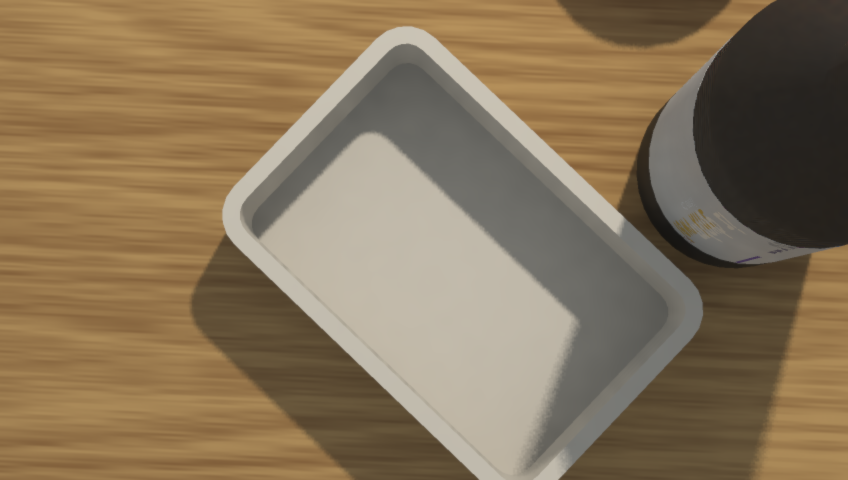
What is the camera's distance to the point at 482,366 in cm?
70.8

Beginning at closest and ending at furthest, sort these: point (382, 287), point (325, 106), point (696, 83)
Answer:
1. point (696, 83)
2. point (325, 106)
3. point (382, 287)

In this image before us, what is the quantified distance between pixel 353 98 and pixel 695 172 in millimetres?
164

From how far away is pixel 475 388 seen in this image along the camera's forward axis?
2.322ft

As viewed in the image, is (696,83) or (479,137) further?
(479,137)

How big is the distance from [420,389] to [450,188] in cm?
8.0

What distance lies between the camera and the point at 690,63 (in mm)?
718

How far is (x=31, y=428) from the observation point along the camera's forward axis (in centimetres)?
71.0

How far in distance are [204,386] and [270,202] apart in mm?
77

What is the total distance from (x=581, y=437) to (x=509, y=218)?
3.87 inches

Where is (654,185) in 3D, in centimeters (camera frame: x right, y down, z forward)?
(8.5, -2.0, 66.9)

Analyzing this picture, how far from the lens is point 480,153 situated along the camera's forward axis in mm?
713

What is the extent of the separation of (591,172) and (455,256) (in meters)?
0.063

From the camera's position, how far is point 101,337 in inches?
28.03

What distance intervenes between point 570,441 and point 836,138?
21.2cm

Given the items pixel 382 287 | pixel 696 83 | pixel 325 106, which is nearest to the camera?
pixel 696 83

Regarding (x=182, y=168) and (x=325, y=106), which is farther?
(x=182, y=168)

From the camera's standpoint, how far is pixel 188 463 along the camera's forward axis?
0.709 meters

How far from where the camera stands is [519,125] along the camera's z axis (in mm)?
667

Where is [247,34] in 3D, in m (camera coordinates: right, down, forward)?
(-0.070, -0.081, 0.719)

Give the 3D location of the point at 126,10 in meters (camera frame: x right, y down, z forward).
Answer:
(-0.118, -0.091, 0.719)

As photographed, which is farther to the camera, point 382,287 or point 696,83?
point 382,287

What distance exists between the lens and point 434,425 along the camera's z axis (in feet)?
2.167
